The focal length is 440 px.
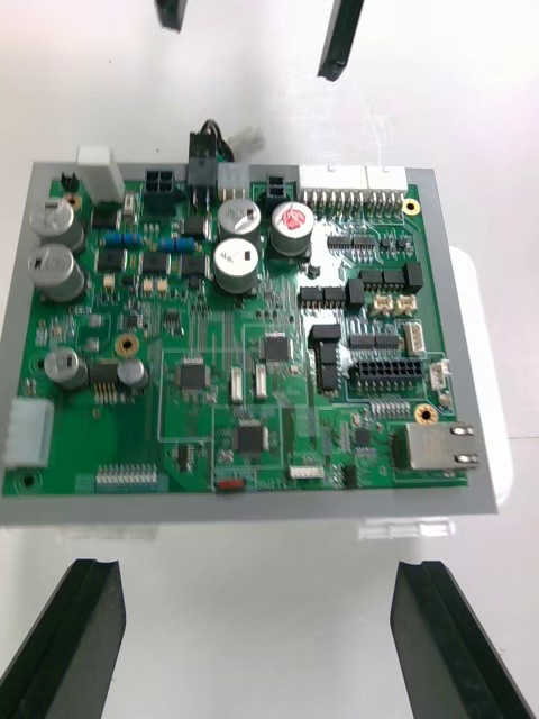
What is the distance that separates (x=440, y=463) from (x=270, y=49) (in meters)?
0.47

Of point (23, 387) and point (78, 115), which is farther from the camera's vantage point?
point (78, 115)

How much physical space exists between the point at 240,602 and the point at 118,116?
42.7cm

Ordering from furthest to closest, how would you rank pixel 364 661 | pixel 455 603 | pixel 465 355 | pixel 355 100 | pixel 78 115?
pixel 355 100
pixel 78 115
pixel 364 661
pixel 465 355
pixel 455 603

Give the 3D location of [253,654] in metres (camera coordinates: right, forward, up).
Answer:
(-0.006, 0.281, -0.189)

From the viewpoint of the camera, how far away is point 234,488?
159 millimetres

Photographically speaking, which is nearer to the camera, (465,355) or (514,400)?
(465,355)

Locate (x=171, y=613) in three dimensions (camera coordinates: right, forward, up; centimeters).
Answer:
(-6.0, 28.6, -16.5)

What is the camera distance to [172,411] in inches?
6.64

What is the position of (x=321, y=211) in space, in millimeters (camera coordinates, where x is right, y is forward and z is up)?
(27, 203, 69)

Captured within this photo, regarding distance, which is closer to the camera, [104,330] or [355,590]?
[104,330]

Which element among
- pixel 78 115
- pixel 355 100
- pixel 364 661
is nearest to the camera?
pixel 364 661

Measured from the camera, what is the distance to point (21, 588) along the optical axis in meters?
0.28

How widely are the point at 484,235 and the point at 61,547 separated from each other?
1.390 ft

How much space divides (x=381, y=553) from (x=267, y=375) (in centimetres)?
19.9

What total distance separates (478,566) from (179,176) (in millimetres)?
315

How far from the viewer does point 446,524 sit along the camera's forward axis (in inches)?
8.68

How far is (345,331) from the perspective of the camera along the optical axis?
0.599ft

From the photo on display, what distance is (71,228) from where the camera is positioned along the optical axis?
0.18m

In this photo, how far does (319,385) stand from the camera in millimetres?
174

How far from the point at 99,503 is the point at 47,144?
1.213 ft

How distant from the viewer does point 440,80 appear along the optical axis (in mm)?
456

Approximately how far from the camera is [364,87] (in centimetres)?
44.5
